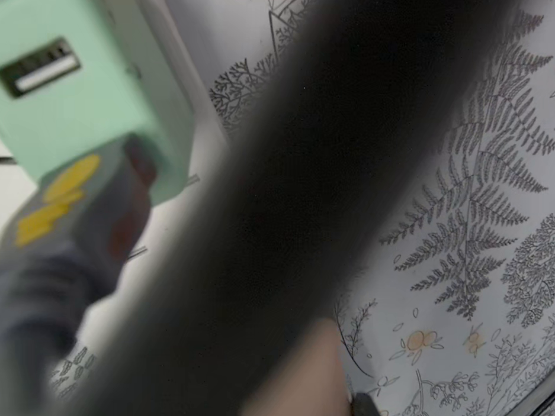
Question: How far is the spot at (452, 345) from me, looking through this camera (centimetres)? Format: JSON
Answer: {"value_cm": 24.7}

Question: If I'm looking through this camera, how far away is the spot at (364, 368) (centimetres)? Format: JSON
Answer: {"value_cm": 23.2}

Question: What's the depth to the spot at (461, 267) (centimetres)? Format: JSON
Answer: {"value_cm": 22.3}

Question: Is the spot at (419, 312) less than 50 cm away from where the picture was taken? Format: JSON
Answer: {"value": true}

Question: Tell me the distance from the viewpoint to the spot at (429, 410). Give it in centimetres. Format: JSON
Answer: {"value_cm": 26.6}

